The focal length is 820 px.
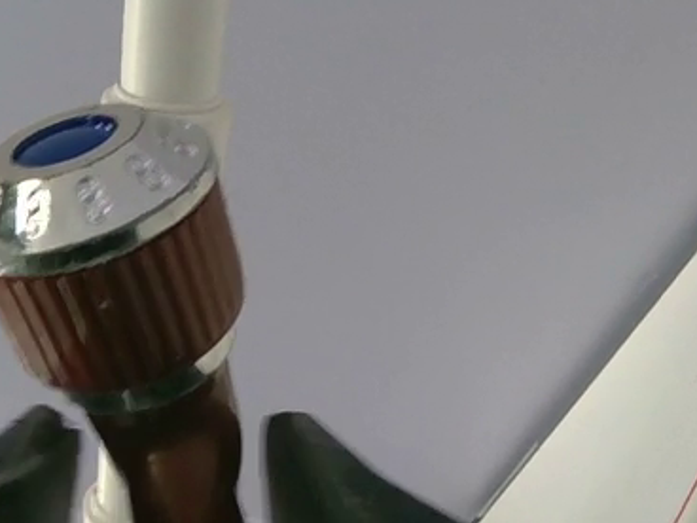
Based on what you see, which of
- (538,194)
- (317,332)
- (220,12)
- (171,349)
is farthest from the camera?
(317,332)

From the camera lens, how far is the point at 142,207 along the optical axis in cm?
10.9

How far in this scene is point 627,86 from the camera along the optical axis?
548mm

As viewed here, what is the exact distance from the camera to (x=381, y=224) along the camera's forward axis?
2.049ft

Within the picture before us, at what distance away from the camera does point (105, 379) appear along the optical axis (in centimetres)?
11.3

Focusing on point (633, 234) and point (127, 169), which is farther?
point (633, 234)

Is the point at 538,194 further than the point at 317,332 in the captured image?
No

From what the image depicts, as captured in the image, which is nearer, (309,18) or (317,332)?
(309,18)

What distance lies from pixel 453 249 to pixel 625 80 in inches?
6.61

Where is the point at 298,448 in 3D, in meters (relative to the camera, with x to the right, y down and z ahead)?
(-0.008, 0.029, 0.127)

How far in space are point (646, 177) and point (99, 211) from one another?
54.9cm

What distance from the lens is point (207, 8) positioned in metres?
0.192

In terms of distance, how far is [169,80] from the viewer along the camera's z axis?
19.5 cm

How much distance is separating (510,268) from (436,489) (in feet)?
1.223

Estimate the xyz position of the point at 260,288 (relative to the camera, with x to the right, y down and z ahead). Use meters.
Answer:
(-0.073, 0.022, 0.667)

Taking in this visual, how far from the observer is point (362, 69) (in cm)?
52.6

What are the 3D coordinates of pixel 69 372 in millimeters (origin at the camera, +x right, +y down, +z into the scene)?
(-40, 16, 113)

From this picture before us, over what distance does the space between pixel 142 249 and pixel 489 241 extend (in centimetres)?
55.3

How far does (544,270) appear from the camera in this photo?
0.674 meters

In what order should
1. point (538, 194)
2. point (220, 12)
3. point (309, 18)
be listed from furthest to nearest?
1. point (538, 194)
2. point (309, 18)
3. point (220, 12)

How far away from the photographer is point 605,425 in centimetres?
73.3

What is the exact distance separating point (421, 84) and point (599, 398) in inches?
13.92

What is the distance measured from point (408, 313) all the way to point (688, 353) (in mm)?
204
